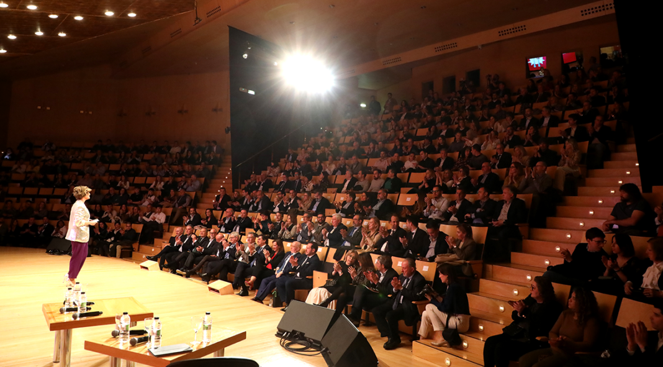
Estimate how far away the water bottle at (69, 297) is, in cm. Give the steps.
Opposite edges: (69, 287), (68, 307)
Real size ~ 15.2 cm
Size in pixels = sqrt((69 - 68)**2 + (307 - 287)**2) = 20 px
Focal length ~ 470 px
Distance = focal length * real size / size in pixels = 470 * 15.2 / 20 = 357.2 cm
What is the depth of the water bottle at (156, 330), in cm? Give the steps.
Opposite edges: (156, 316), (155, 347)
Real size ~ 18.2 cm
Size in pixels = sqrt((156 - 155)**2 + (347 - 316)**2) = 31 px
Distance = focal length * real size / size in pixels = 470 * 18.2 / 31 = 275.9 cm
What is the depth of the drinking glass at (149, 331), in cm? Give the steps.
Opposite edges: (149, 317), (149, 348)
Real size ~ 19.0 cm
Size in pixels = 348 - 317 = 31 px
Distance = focal length * real size / size in pixels = 470 * 19.0 / 31 = 288.1 cm
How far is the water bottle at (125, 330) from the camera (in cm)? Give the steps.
Opposite edges: (125, 311), (124, 345)
Real size ~ 20.3 cm
Size in pixels = sqrt((125 - 124)**2 + (345 - 311)**2) = 34 px
Distance = focal length * real size / size in pixels = 470 * 20.3 / 34 = 280.6 cm
